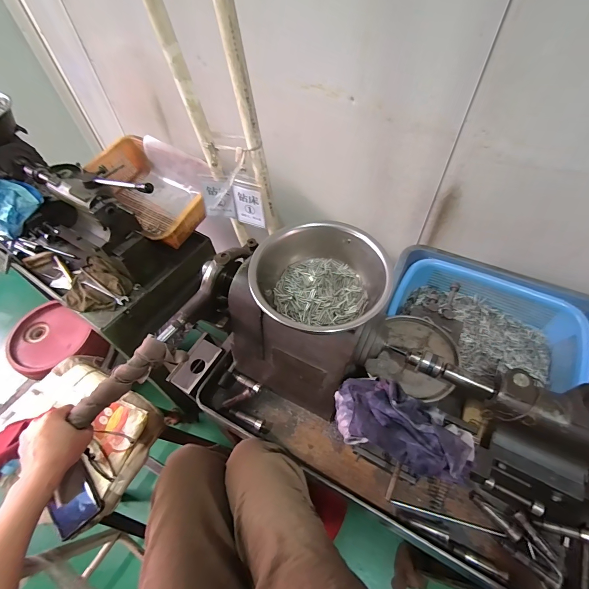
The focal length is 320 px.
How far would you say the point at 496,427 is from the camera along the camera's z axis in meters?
0.470

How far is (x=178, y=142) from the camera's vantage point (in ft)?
3.828

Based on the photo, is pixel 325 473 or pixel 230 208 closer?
pixel 325 473

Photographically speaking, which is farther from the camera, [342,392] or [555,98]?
[555,98]

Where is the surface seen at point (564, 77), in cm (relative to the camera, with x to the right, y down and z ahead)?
(40.1, -32.1, 49.9)

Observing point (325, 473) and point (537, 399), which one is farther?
point (325, 473)

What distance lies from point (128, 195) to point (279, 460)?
0.965m

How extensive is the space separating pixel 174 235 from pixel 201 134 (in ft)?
1.165

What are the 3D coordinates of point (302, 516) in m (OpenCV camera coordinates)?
(0.010, 0.301, 0.427)

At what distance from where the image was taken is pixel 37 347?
1.159m

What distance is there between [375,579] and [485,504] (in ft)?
2.343

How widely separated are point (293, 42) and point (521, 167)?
0.520 metres

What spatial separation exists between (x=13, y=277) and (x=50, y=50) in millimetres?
1238

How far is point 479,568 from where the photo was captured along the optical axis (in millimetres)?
479

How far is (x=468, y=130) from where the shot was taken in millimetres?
623

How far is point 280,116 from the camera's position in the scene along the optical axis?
85.2 centimetres

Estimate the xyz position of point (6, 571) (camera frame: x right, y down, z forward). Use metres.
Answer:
(-0.273, 0.263, 0.292)

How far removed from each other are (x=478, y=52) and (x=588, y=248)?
438mm

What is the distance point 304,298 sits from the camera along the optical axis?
460mm

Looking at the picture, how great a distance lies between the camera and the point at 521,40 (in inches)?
19.80

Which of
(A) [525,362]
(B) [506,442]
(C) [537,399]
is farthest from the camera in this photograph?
(A) [525,362]

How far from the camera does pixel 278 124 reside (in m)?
0.876

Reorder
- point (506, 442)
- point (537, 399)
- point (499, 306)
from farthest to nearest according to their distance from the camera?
point (499, 306) > point (506, 442) > point (537, 399)
